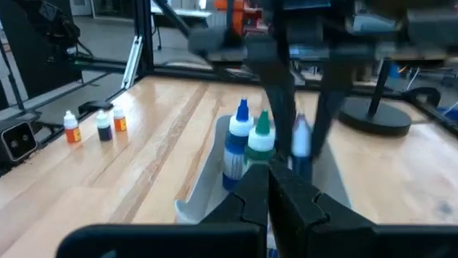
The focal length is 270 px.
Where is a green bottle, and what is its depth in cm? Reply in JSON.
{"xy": [260, 151], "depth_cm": 27.2}
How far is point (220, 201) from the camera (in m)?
0.315
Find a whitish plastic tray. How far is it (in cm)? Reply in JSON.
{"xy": [209, 192], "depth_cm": 31.7}
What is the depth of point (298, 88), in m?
0.726
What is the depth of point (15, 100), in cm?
222.6
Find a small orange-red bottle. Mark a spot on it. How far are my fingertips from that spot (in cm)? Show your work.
Where the fingertips would meet: at (267, 168), depth ≈ 10.9 cm
Small orange-red bottle: at (73, 135), depth ≈ 40.4 cm
Forward = object depth − fingertip depth = 40.4 − 10.9 = 29.5 cm
Right of the fingertips ≈ -26.9 cm
Down from the fingertips ≈ 0.0 cm
Straight-line distance = √(forward² + right² + down²) = √(29.5² + (-26.9)² + 0.0²) = 39.9 cm
